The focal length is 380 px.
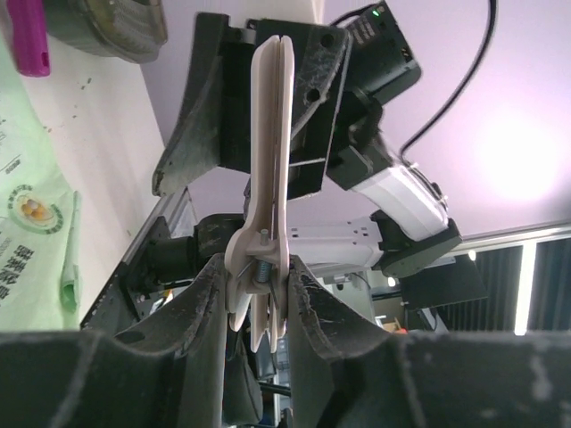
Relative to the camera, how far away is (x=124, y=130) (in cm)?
55.6

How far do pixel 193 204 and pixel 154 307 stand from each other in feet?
1.185

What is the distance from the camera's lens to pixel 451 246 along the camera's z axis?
51.8 centimetres

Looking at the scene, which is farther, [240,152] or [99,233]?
[99,233]

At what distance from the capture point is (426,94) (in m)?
0.766

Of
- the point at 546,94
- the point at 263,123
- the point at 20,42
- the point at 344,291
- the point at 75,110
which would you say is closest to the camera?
the point at 263,123

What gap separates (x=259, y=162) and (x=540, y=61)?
0.841 meters

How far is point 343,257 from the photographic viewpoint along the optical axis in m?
0.540

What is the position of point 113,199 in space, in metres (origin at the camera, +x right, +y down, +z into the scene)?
(-0.222, -0.019, 0.481)

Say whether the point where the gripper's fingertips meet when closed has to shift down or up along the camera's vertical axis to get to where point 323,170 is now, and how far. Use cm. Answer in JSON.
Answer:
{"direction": "up", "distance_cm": 4.7}

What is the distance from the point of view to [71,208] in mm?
344

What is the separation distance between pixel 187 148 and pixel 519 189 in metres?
0.857

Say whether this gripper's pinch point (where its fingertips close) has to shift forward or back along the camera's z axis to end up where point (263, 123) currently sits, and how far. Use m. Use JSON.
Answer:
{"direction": "back", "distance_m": 0.030}

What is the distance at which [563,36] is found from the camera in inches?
28.87

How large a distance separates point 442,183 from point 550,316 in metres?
2.491

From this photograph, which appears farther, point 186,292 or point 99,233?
point 99,233

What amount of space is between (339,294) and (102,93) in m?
0.950

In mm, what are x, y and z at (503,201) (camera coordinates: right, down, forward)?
(483, -29, 878)

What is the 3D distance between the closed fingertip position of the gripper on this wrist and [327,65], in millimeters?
131

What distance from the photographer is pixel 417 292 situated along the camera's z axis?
104.5cm

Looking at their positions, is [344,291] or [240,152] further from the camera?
[344,291]

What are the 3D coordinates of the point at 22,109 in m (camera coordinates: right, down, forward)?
(-0.208, -0.083, 0.289)

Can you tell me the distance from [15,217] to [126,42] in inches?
9.68

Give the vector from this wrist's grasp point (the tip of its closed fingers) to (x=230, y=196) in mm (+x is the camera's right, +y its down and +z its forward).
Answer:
(-113, -57, 702)

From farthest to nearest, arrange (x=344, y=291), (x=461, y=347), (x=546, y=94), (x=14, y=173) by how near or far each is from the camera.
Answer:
1. (x=344, y=291)
2. (x=546, y=94)
3. (x=14, y=173)
4. (x=461, y=347)

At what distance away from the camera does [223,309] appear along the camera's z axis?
11.5cm

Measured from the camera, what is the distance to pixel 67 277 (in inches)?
11.60
